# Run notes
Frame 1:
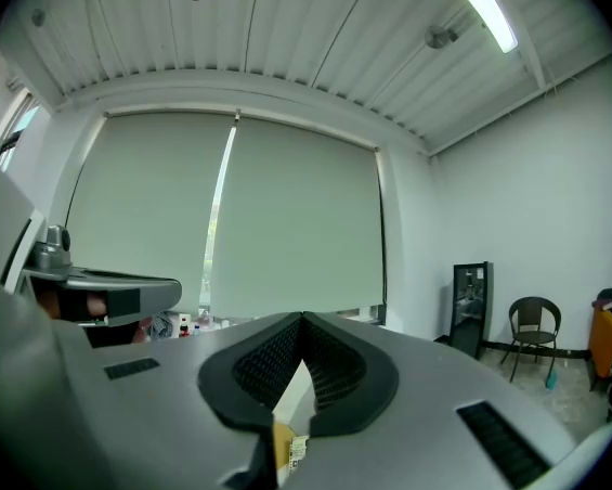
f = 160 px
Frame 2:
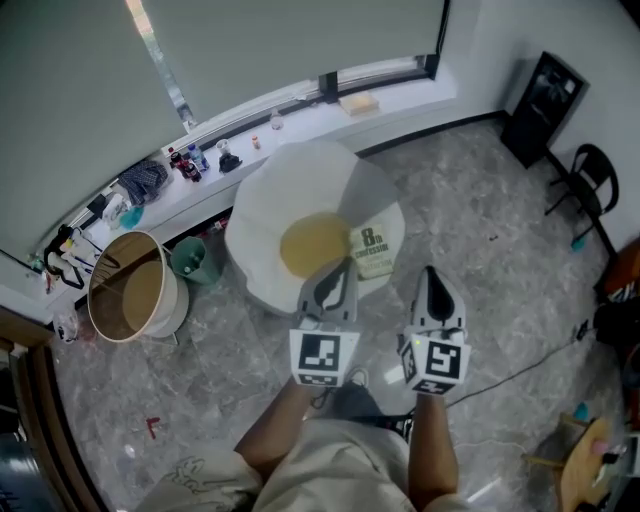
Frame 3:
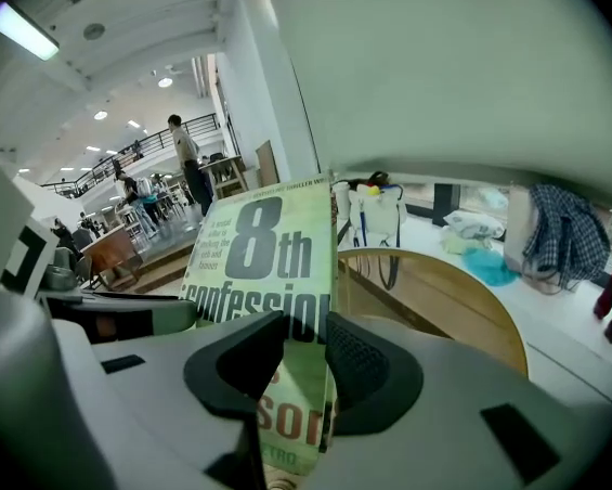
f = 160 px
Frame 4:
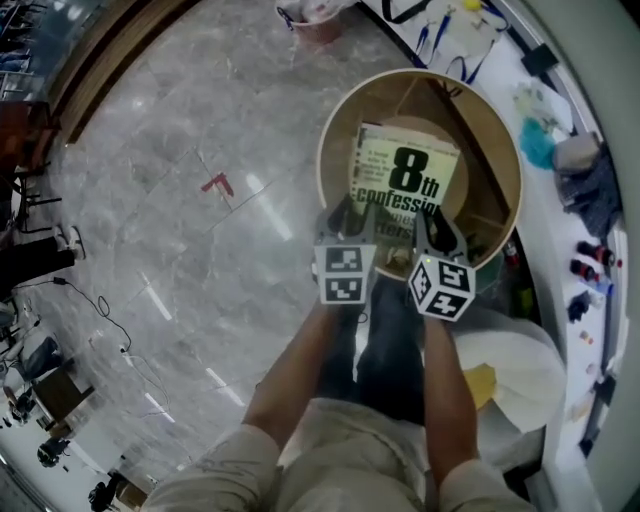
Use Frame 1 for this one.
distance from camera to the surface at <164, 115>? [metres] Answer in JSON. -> {"answer_m": 1.07}
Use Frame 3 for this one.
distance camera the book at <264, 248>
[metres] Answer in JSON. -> {"answer_m": 0.14}
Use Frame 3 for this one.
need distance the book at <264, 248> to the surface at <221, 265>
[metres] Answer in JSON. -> {"answer_m": 0.05}
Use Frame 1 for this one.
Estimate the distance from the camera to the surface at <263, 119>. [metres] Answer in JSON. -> {"answer_m": 1.44}
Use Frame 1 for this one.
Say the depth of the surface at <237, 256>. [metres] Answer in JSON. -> {"answer_m": 1.27}
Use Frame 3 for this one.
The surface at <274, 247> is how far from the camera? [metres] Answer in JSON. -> {"answer_m": 0.13}
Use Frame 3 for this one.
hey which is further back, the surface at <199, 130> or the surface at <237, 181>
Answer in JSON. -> {"answer": "surface at <199, 130>"}
